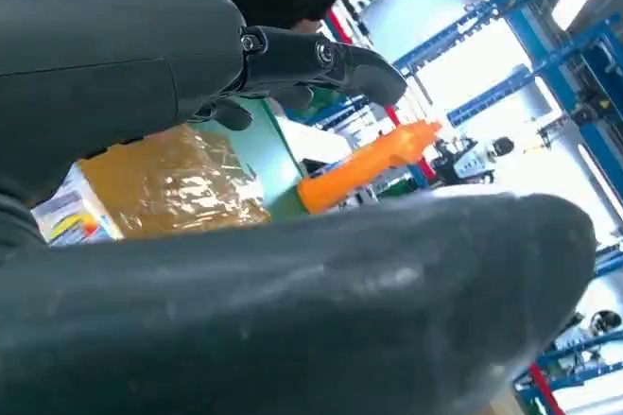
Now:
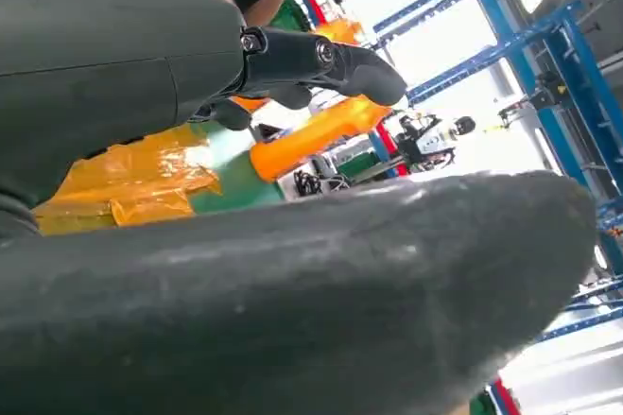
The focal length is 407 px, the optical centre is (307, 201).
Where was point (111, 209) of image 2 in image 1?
hidden
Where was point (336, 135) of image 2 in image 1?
[382, 167]
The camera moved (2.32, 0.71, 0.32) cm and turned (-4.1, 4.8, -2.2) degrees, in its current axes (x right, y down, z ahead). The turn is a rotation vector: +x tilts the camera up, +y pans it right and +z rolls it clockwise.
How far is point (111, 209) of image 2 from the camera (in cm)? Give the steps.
Same point in image 1: hidden, so can't triangulate
Estimated depth ≈ 36.7 cm
